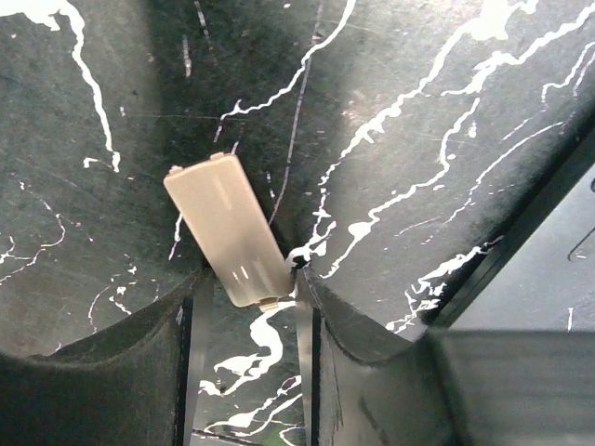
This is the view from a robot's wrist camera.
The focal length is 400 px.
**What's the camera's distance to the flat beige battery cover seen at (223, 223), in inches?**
5 inches

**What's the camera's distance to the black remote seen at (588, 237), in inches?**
5 inches

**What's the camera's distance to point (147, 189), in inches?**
5 inches

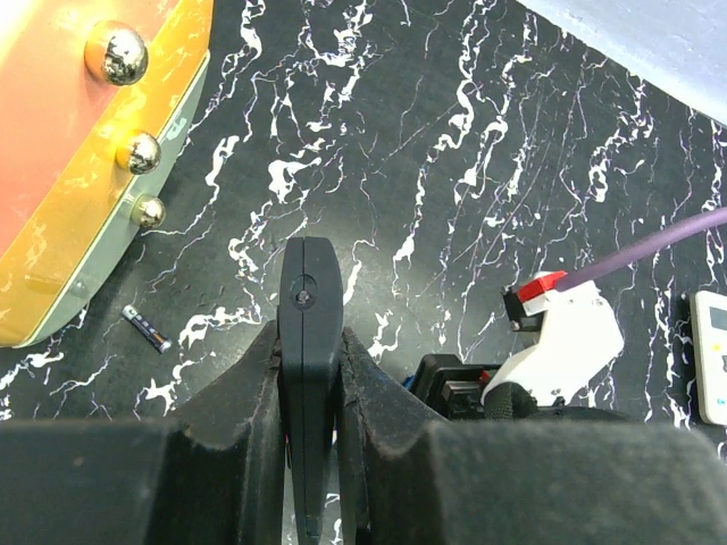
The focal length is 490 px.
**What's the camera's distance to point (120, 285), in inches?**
14 inches

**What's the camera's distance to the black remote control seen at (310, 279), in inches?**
4 inches

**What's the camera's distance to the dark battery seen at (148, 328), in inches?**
13 inches

